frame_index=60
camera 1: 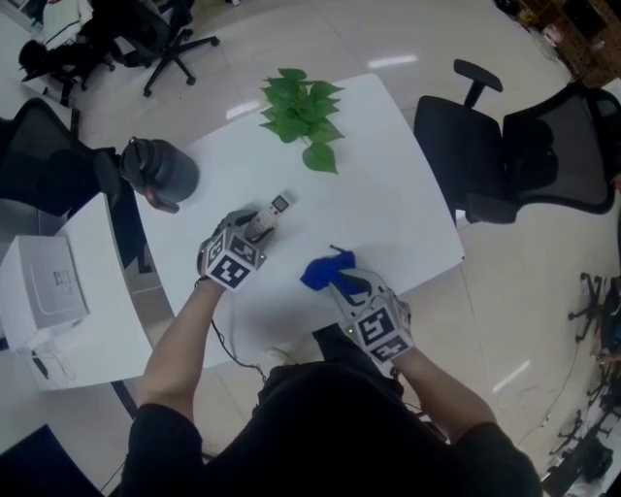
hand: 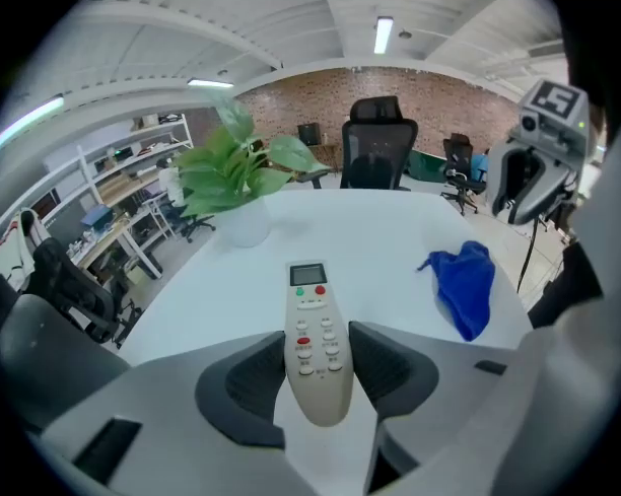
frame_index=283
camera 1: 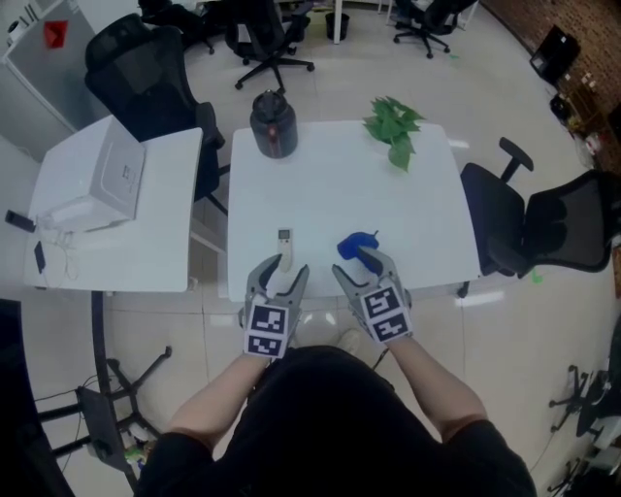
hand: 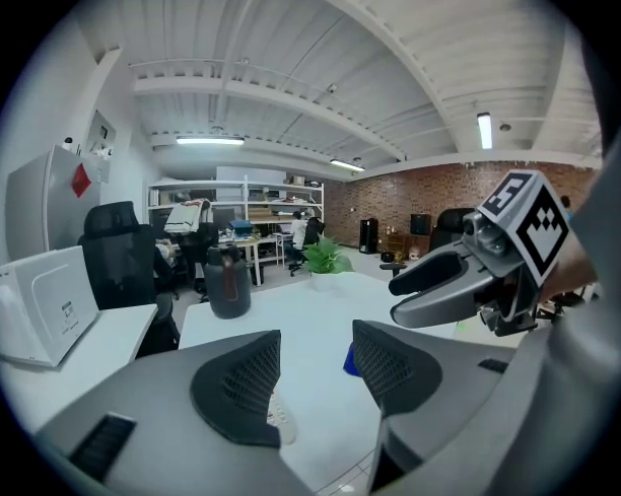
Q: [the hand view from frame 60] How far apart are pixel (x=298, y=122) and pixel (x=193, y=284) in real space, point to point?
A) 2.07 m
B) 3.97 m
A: B
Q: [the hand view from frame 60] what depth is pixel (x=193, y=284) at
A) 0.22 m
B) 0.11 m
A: A
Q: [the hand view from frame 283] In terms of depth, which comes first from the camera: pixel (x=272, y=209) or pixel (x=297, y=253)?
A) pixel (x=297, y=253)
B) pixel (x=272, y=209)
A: A
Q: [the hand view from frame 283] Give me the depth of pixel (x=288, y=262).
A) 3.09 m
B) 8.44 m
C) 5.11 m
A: A
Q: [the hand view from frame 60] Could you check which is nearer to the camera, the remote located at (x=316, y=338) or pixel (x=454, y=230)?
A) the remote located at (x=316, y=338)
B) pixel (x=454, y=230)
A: A
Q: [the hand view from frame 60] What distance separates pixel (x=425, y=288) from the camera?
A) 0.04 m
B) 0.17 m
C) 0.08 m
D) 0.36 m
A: B
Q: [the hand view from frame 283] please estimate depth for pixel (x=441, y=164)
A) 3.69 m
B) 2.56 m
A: B
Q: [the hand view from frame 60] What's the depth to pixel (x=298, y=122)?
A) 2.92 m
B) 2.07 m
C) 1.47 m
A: A
